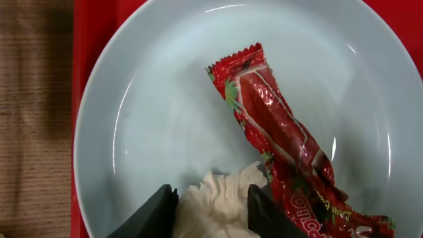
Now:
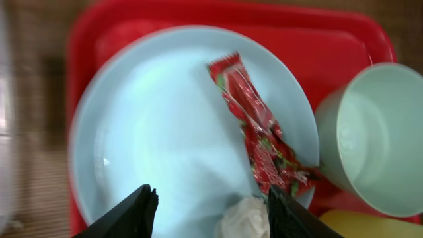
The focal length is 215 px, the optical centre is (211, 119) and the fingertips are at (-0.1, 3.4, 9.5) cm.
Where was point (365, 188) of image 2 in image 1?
out of view
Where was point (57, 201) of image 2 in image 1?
[56, 210]
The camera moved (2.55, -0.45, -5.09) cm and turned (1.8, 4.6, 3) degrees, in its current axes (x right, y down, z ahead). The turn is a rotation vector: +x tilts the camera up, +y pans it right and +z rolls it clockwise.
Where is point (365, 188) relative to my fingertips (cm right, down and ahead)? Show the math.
Match in image 1: out of view, so can't triangulate
Depth by eye ≈ 18.8 cm
Right of the camera = (x - centre x) × depth / focal length = (365 - 211) × 18.8 / 215 = 13.5 cm
Down from the camera = (y - centre y) × depth / focal length = (188 - 119) × 18.8 / 215 = 6.0 cm
Offset = (right, down, depth) - fingertips = (13.5, 6.0, 18.8) - (-0.1, 3.4, 9.5) = (13.6, 2.6, 9.3) cm
If I closed now, would that point be between the fingertips? no
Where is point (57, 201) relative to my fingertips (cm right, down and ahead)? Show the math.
Match in image 1: (56, 210)
Lens distortion: small
Corrected for the turn = (56, 210) rotated by (-1.8, -4.6, -3) degrees = (31, 233)
Disparity in y = 233 - 201 = 32 px
Pixels from centre = 233 - 119 = 114 px
Depth = (focal length × move down - pixels from centre × move ahead) / disparity = (215 × (-0.45) - 114 × (-5.09)) / 32 = (-96.75 - (-580.26)) / 32 = 483.51 / 32 = 15.1 cm
Right of the camera ≈ -11.0 cm
Down from the camera ≈ 5.9 cm
Offset = (right, down, depth) - fingertips = (-11.0, 5.9, 15.1) - (-0.1, 3.4, 9.5) = (-10.9, 2.5, 5.6) cm
If I closed now, would that point be between the fingertips? no
